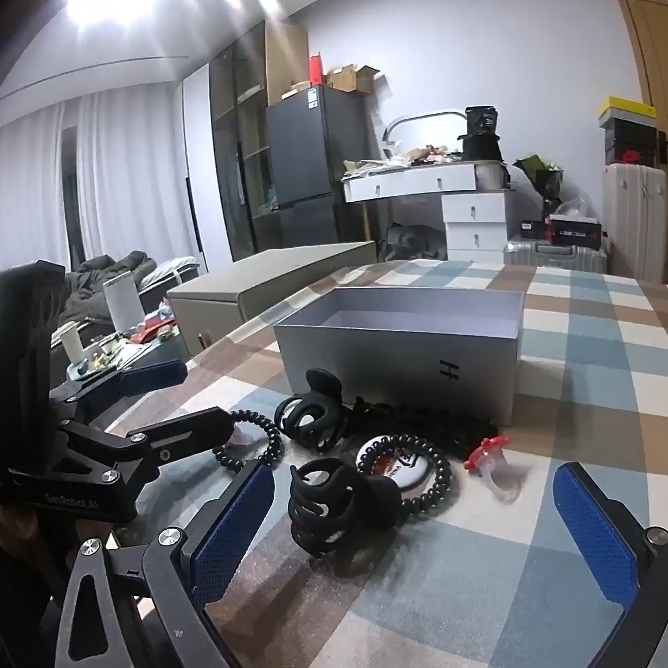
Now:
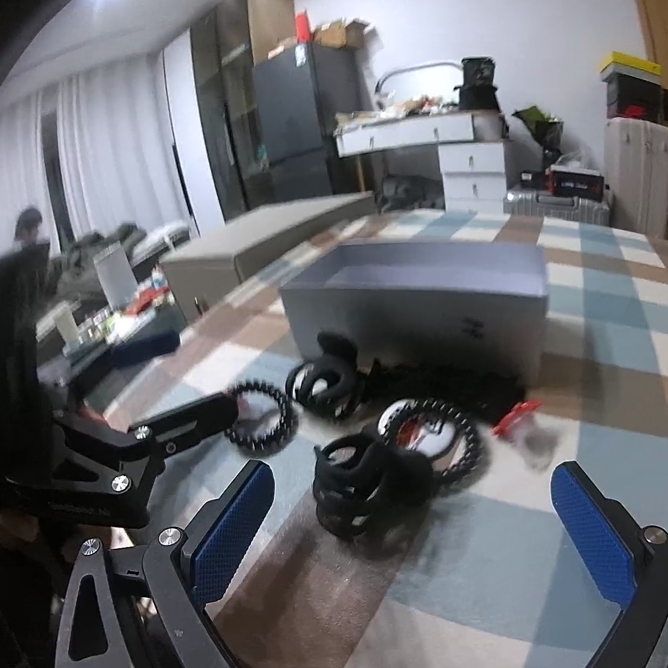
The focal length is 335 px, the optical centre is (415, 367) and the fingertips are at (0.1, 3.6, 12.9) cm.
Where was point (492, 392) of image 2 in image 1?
[464, 430]
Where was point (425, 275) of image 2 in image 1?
[412, 320]
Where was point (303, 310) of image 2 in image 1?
[295, 347]
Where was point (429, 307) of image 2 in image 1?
[409, 348]
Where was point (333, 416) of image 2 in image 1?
[317, 447]
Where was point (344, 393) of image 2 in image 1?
[327, 426]
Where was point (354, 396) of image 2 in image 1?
[337, 430]
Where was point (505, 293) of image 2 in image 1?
[480, 336]
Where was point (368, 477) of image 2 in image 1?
[338, 494]
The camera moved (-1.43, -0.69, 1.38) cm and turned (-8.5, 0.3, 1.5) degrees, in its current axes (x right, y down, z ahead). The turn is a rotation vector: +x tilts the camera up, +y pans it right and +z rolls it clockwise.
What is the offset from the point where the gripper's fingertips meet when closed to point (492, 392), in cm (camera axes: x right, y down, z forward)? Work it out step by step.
In image 1: (464, 430)
Lens distortion: small
Without the rotation = (464, 430) rotated by (8.5, -0.3, -1.5) degrees = (462, 378)
Disparity in x = 462 - 492 = -30 px
Pixels from centre = 462 - 415 = 47 px
Depth = (focal length * move right - pixels from centre * move ahead) / disparity = (335 * (-1.43) - 47 * 1.38) / (-30) = (-479.05 - 64.86) / (-30) = -543.91 / (-30) = 18.1 cm
Right of the camera = (x - centre x) * depth / focal length = (492 - 415) * 18.1 / 335 = 4.2 cm
Down from the camera = (y - centre y) * depth / focal length = (392 - 367) * 18.1 / 335 = 1.4 cm
From the fingertips = (right, down, depth) - fingertips = (4.2, 1.4, 18.1) - (0.1, 3.6, 12.9) = (4.1, -2.2, 5.2) cm
If I closed now, would that point be between the fingertips? no
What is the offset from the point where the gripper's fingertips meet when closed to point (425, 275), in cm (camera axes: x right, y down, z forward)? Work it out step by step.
In image 1: (412, 320)
Lens distortion: small
Without the rotation = (412, 320) rotated by (8.5, -0.3, -1.5) degrees = (408, 268)
Disparity in x = 408 - 425 = -17 px
Pixels from centre = 408 - 415 = -7 px
Depth = (focal length * move right - pixels from centre * move ahead) / disparity = (335 * (-1.43) - (-7) * 1.38) / (-17) = (-479.05 - (-9.66)) / (-17) = -469.39 / (-17) = 27.6 cm
Right of the camera = (x - centre x) * depth / focal length = (425 - 415) * 27.6 / 335 = 0.8 cm
Down from the camera = (y - centre y) * depth / focal length = (275 - 367) * 27.6 / 335 = -7.6 cm
From the fingertips = (right, down, depth) - fingertips = (0.8, -7.6, 27.6) - (0.1, 3.6, 12.9) = (0.7, -11.2, 14.7) cm
If I closed now, would that point be between the fingertips? no
